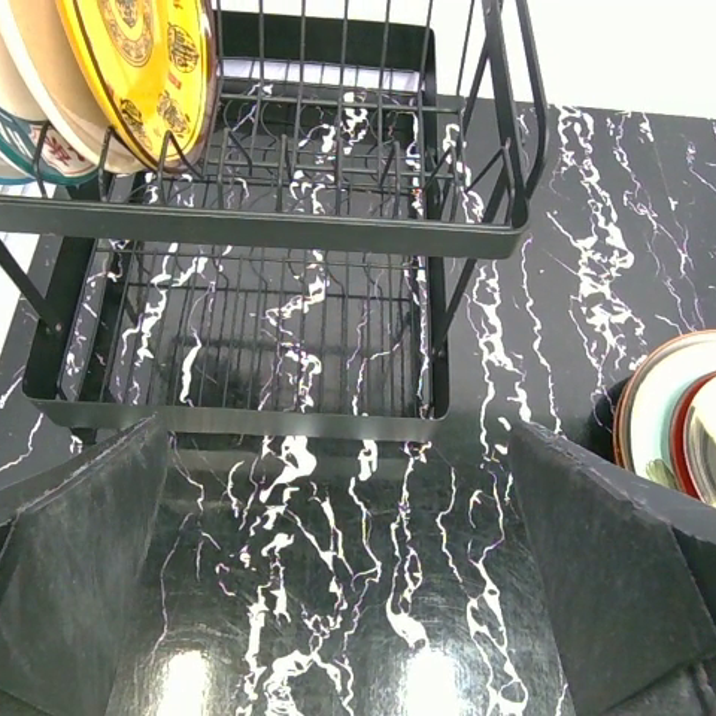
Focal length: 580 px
Along the gripper's pointing direction, the large teal-rimmed plate at column 8, row 133 lies ahead of the fingertips by 120 millimeters.
From the fingertips, the nearer of the yellow plate at column 143, row 51 and the dish rack at column 255, row 291 is the yellow plate.
The sideways correction needed to align the end effector with the large teal-rimmed plate at column 8, row 133 is 126 millimeters left.
